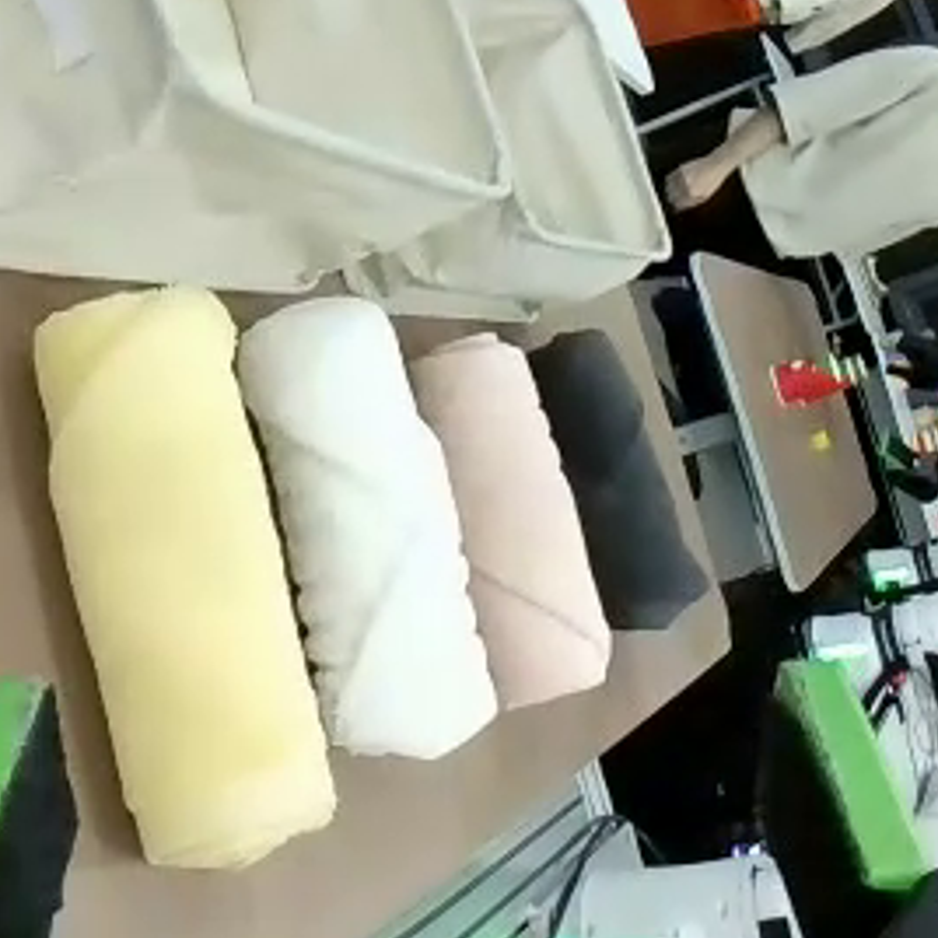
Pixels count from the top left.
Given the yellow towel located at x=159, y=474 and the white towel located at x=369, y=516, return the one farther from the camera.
The white towel, it's more distant.
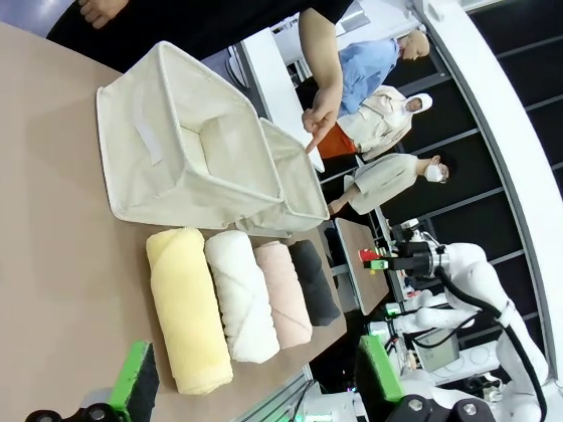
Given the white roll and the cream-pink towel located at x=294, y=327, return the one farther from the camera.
The cream-pink towel, it's more distant.
